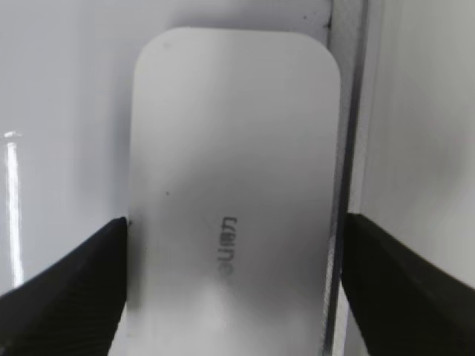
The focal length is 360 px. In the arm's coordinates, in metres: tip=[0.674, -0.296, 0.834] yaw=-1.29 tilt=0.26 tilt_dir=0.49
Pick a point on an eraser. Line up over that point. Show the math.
Eraser: at (234, 186)
Spot straight below the gripper: (235, 240)
Error right in the image ≈ 0.000 m
Error up in the image ≈ 0.021 m
Image right, in the arm's axes = (cos(yaw), sin(yaw)) = (cos(-1.29), sin(-1.29)) = (0.277, -0.961)
Image up, in the arm's axes = (-sin(yaw), cos(yaw)) = (0.961, 0.277)
Move = error right × image right + error up × image up = 0.000 × (0.277, -0.961) + 0.021 × (0.961, 0.277) = (0.020, 0.006) m
Target = tip + move = (0.674, -0.296) + (0.020, 0.006) = (0.694, -0.290) m
Distance to move = √(0.020² + 0.006²) = 0.021 m
Lined up to begin with (within 0.02 m)? 0.021 ≥ 0.02, so no
